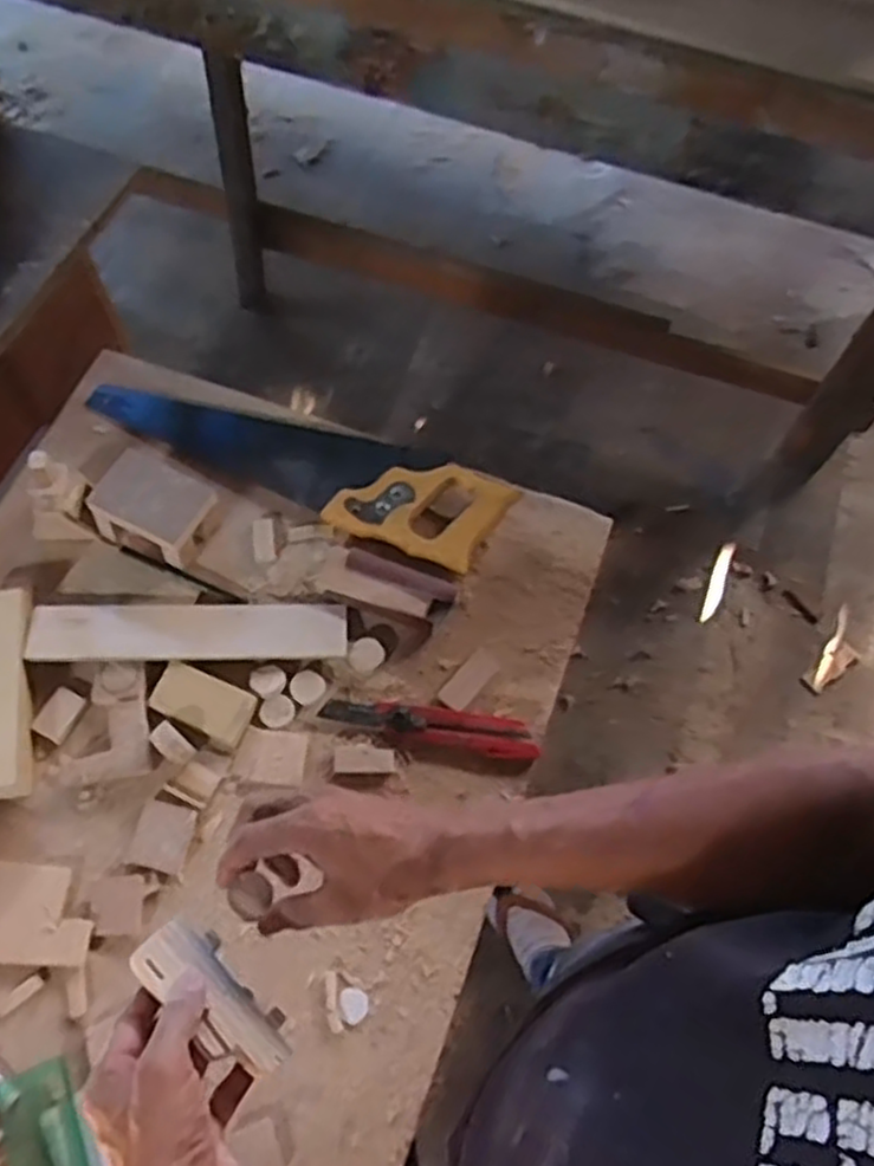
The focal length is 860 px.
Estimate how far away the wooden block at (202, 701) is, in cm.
69.3
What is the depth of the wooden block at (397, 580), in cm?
73.8
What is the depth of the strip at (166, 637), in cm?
71.2
